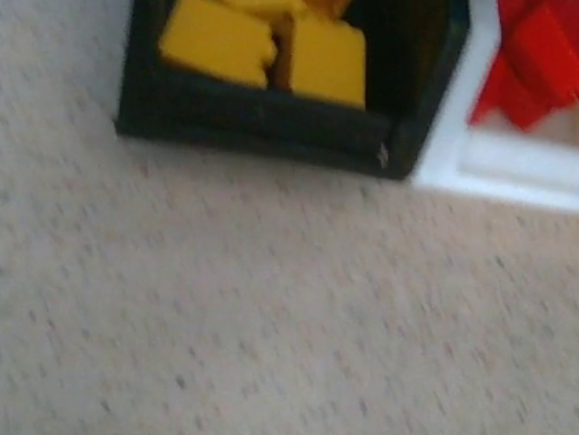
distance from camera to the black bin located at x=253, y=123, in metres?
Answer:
0.238 metres
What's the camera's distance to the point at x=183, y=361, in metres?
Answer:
0.238 metres
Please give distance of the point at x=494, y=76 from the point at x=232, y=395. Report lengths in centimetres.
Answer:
18.3 centimetres
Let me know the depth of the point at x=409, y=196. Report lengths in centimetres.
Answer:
29.2 centimetres
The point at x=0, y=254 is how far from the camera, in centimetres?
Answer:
23.0 centimetres
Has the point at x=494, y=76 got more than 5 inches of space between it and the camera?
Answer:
yes
